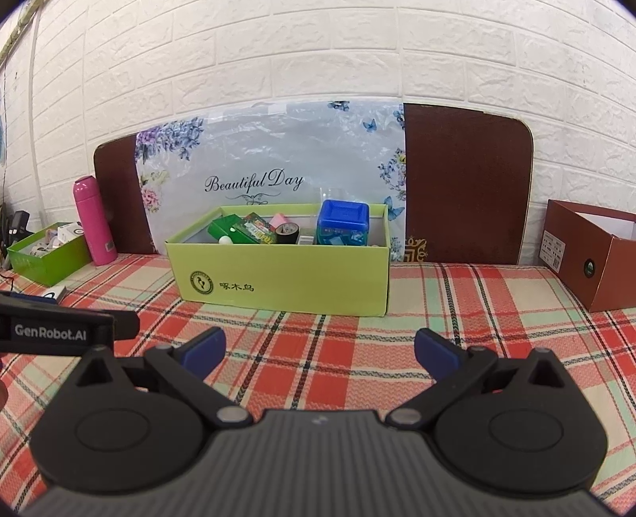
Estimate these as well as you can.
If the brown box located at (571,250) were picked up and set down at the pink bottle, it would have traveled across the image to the left.
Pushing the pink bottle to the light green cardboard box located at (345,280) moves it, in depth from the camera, closer
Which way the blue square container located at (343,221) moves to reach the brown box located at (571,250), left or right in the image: right.
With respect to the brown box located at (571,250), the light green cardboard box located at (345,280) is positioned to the left in the frame.
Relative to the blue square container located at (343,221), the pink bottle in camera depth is farther.
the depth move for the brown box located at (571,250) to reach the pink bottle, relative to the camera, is farther
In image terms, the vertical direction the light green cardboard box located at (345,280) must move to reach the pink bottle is up.
